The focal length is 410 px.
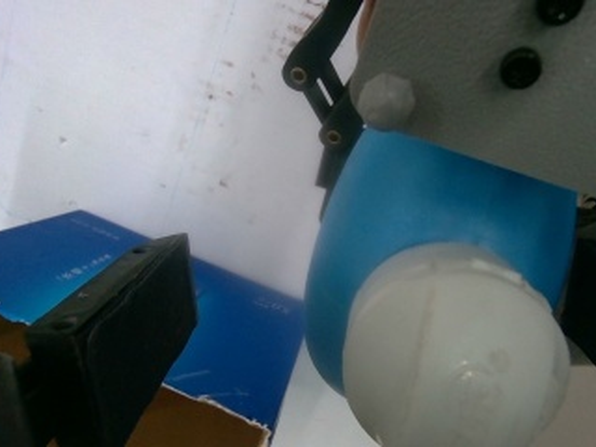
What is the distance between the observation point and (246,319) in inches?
13.10

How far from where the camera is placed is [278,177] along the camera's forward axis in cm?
36.8

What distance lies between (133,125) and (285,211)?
158 mm

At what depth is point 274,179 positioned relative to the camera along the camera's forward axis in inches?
14.54

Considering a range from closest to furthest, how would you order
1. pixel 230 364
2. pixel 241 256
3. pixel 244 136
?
pixel 230 364 < pixel 244 136 < pixel 241 256

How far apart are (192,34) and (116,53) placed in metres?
0.071

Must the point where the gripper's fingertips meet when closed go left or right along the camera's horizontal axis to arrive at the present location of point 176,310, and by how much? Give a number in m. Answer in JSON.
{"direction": "left", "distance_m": 0.048}

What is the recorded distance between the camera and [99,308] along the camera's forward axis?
0.070 m

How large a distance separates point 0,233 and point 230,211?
171mm

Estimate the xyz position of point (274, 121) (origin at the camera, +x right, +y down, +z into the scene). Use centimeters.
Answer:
(-1.9, -8.8, 35.6)

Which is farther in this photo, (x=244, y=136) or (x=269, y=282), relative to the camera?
(x=269, y=282)

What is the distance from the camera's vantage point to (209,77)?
35.6 centimetres

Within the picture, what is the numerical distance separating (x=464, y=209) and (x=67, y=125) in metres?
0.406

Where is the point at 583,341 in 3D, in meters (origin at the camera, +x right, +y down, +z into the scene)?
(0.061, 0.025, 0.080)

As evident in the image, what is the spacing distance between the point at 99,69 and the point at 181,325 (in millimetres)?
351

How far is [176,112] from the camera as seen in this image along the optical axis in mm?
370

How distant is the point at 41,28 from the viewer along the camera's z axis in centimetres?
37.2

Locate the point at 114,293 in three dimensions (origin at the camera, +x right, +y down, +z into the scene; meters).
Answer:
(-0.032, 0.012, 0.074)

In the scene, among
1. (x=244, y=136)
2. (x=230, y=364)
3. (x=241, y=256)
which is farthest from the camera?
(x=241, y=256)

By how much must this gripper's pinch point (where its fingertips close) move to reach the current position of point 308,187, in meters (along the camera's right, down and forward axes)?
(-0.011, -0.040, 0.253)

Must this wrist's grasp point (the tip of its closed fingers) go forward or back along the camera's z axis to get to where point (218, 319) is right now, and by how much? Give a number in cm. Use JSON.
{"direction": "forward", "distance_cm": 20.8}

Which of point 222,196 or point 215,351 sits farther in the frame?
point 222,196

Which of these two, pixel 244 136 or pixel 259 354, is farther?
pixel 244 136

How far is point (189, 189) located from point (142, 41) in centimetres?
13.1

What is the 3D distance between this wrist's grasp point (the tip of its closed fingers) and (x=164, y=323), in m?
0.056

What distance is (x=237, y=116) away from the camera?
0.360 meters

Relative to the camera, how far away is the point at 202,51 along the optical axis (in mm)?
352
